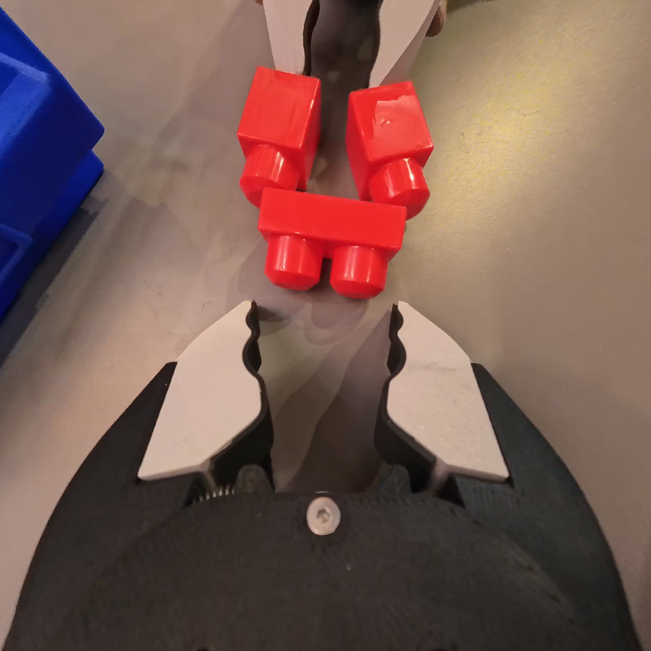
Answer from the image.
**What is the depth value of the grey desk seen at (528, 176), in metres?**
0.158 m

**How far do you reckon the two-stud block seen at (331, 225) is from point (67, 346), in metres?**
0.147 m

**Is the two-stud block seen at (331, 225) nearer the camera than point (67, 346) is?**
yes

**Depth estimate for point (393, 549), please. In metres, please.**
0.045 m

